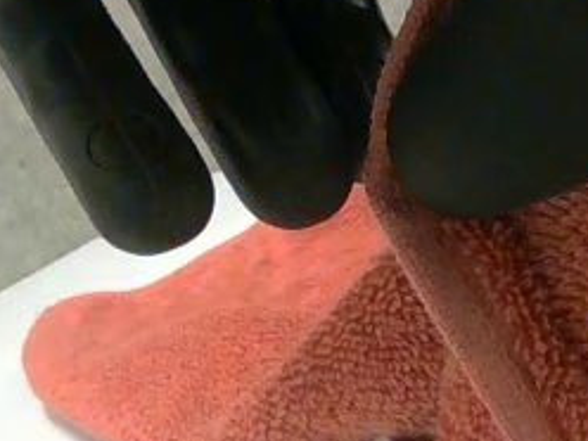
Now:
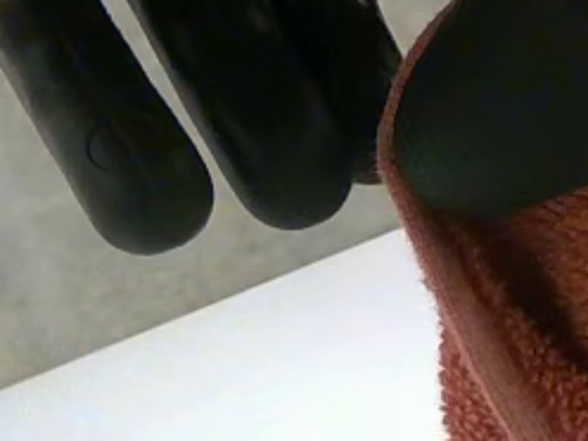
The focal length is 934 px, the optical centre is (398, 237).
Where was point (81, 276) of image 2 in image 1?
out of view
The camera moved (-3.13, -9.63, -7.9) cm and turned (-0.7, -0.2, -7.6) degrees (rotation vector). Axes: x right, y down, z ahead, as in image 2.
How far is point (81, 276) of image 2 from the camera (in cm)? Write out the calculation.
Same point in image 1: out of view, so can't triangulate
Depth by eye ≈ 69.8 cm
